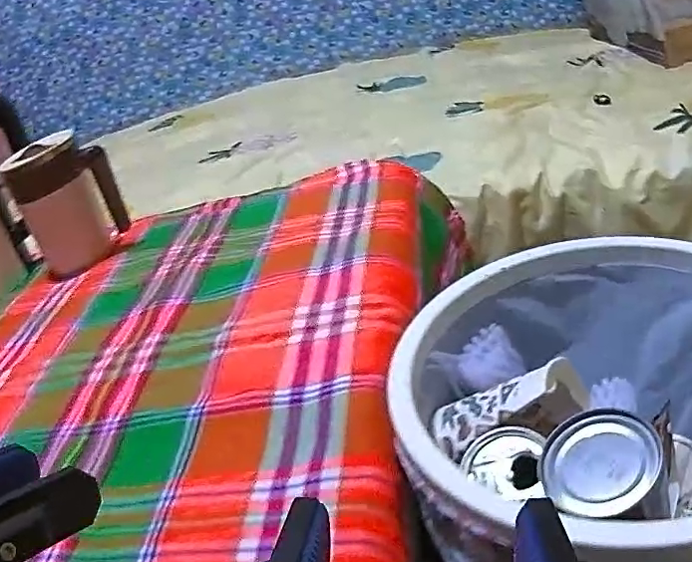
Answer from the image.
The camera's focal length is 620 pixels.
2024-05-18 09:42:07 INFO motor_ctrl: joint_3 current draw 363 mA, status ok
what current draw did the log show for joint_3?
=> 363 mA
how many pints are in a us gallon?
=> 8 pints
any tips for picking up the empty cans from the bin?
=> grip the sides, avoid sharp rims
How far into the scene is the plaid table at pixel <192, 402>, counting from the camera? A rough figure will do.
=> ~34 centimeters
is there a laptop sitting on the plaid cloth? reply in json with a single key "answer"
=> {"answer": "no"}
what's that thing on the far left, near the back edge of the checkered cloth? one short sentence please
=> it's a pinkish jug or mug with a brown lid and handle.
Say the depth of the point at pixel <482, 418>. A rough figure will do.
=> ~29 centimeters
